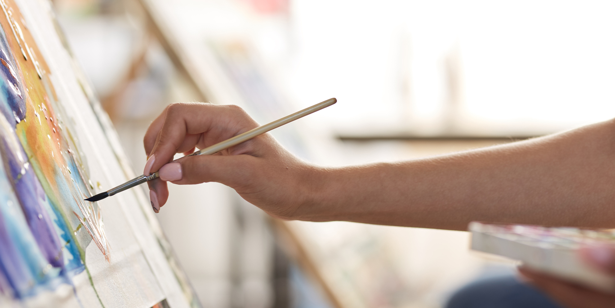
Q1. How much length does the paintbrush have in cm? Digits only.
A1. 19.3

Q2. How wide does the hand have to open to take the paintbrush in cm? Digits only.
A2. 0.5

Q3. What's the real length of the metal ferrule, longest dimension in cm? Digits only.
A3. 3.7

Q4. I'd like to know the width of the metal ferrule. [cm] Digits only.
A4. 0.5

